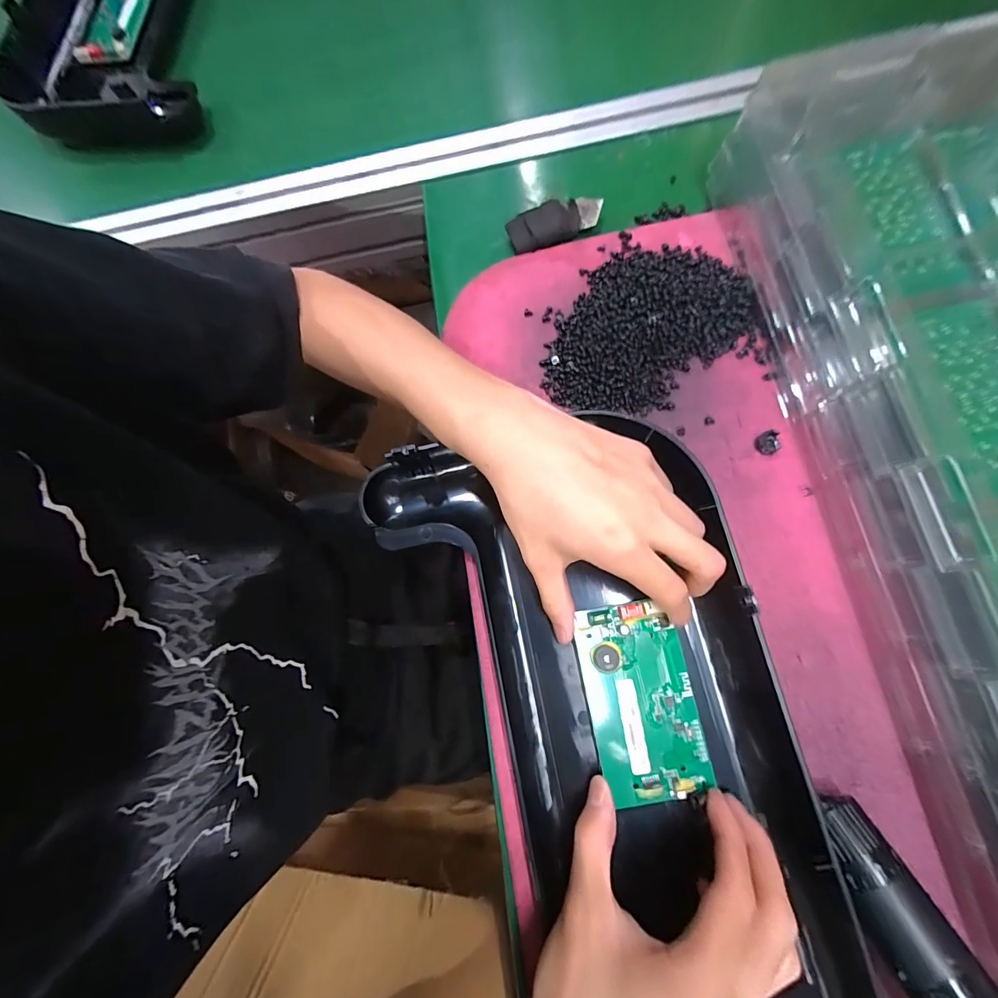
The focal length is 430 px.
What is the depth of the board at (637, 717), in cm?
24.7
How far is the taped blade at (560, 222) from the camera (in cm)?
33.2
